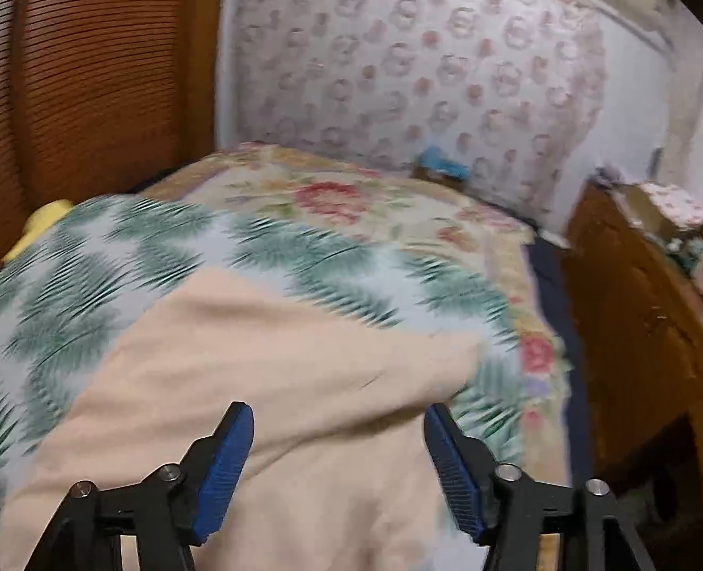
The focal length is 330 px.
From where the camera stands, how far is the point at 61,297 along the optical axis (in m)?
0.250

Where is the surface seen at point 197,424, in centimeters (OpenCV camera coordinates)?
(-10.2, 9.0, 18.7)

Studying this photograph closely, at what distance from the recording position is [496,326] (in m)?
0.298

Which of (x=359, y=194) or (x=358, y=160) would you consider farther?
(x=358, y=160)

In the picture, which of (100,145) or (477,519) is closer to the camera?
(477,519)

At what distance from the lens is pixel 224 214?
39.4 centimetres

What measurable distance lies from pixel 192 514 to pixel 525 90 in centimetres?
209.7

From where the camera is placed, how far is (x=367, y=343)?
0.256 meters

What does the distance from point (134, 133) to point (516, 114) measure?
1.881 m

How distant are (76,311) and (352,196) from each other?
975mm

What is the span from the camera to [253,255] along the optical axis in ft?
1.090

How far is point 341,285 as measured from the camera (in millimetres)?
313

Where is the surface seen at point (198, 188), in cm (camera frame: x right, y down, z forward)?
(-49.2, -33.1, 96.6)

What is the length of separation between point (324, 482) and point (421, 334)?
14.8cm

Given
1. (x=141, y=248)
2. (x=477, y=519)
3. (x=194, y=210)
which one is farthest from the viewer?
(x=194, y=210)

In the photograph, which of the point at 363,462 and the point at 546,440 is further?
the point at 546,440

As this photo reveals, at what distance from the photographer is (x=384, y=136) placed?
1.880m

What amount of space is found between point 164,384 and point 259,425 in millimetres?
81

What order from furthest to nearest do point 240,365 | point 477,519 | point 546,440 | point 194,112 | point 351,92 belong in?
point 351,92 → point 194,112 → point 546,440 → point 240,365 → point 477,519

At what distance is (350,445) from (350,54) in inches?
81.13

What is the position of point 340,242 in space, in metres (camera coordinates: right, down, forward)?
(-0.012, -0.049, 0.371)

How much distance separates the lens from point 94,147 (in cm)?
76.4

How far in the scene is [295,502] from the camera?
0.159 metres
